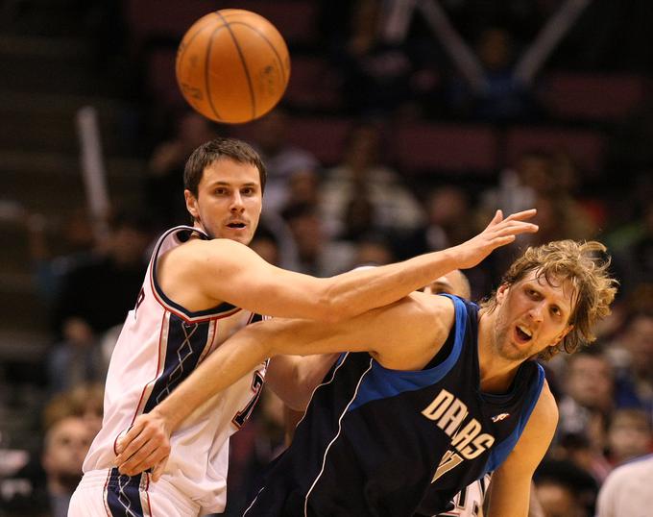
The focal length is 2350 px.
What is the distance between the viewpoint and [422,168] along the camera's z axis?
22.6 meters

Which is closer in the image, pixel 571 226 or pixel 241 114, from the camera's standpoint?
pixel 241 114

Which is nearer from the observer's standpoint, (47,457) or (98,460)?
(98,460)

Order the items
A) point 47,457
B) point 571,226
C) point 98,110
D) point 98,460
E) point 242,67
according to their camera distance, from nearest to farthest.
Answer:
point 98,460
point 242,67
point 47,457
point 571,226
point 98,110

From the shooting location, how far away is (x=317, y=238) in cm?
1867

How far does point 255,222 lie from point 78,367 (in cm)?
857

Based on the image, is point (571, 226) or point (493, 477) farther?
point (571, 226)

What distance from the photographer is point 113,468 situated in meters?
8.41

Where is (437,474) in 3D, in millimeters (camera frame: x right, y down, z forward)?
(418, 813, 8875)

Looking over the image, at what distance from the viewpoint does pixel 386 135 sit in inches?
891

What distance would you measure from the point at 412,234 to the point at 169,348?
1087 cm

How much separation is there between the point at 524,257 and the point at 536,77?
15.9m

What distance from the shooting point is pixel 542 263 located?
8.68 metres

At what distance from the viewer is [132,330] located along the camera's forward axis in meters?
8.62

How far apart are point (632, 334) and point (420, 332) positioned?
9.44 metres

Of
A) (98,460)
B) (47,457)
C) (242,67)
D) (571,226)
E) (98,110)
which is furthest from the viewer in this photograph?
(98,110)

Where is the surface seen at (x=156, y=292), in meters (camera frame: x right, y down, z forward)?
(-0.61, 0.12, 8.49)

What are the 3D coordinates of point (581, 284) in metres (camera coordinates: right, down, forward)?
(0.94, 0.10, 8.66)

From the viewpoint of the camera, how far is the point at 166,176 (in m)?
20.2

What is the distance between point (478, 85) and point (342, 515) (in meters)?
15.1

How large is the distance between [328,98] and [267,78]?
12057 mm

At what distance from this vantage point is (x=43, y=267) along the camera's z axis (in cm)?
2000

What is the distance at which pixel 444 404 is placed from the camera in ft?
28.1
